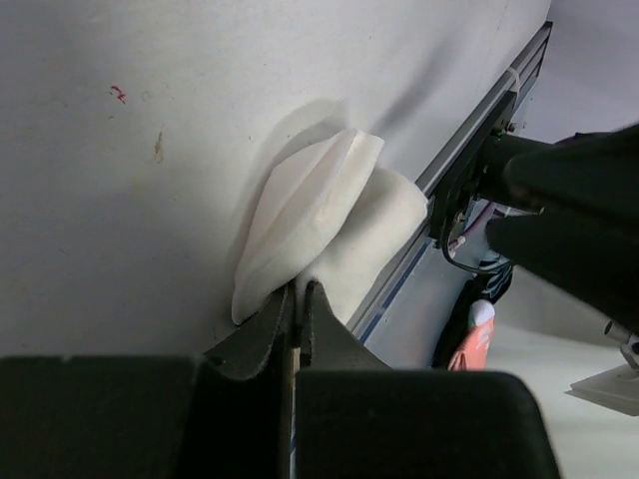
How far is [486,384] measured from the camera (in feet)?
0.10

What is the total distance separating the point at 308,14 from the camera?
112mm

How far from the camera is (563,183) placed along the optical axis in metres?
0.11

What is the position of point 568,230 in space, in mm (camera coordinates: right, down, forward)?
(93, -4, 144)

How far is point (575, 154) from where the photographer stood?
0.12 m

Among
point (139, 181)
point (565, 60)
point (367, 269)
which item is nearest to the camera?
point (139, 181)

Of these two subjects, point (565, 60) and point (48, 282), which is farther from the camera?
point (565, 60)

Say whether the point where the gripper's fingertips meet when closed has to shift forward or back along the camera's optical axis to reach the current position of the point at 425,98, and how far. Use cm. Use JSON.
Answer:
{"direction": "forward", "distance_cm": 6.8}

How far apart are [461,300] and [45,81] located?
27.48 inches

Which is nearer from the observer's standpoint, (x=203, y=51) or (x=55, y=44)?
(x=55, y=44)

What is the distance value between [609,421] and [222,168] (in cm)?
114.8

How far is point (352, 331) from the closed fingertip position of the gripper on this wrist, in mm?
110

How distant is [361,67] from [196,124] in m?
0.08

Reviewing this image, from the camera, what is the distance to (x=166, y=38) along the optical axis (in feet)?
0.26

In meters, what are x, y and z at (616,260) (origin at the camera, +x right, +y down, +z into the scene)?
(0.104, 0.007, 0.135)

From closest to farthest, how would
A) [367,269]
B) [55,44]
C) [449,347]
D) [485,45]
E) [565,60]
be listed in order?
[55,44], [367,269], [485,45], [565,60], [449,347]

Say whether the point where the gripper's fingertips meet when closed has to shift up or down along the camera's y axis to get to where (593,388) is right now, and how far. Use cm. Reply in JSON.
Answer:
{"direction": "down", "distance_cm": 24.2}

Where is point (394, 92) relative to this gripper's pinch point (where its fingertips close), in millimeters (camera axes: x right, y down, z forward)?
(42, -87, 31)

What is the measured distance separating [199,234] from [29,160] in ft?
0.15

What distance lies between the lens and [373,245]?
0.15 metres

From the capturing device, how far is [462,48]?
0.796 feet

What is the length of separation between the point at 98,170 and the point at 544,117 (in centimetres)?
66.5

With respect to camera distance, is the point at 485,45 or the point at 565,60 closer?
the point at 485,45

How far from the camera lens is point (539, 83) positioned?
0.56 m

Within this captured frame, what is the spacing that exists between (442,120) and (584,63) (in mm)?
407

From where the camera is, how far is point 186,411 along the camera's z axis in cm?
3.3

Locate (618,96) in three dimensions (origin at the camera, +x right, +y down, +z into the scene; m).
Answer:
(0.402, -0.195, 0.517)
